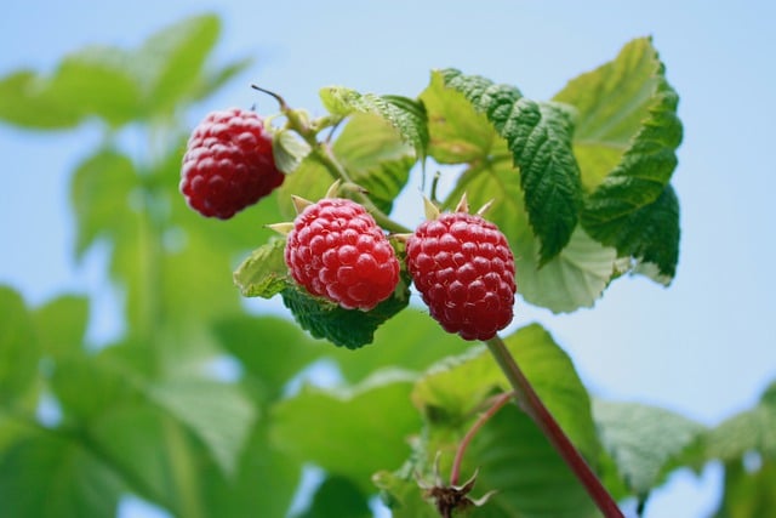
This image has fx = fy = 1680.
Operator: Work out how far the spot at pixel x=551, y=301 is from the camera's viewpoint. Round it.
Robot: 33 centimeters
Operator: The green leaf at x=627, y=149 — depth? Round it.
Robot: 31 centimeters
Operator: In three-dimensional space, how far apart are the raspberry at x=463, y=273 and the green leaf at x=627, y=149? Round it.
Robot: 5 centimeters
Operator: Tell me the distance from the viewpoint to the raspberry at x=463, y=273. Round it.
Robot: 28 centimeters
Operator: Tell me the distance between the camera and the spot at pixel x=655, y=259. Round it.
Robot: 31 centimeters
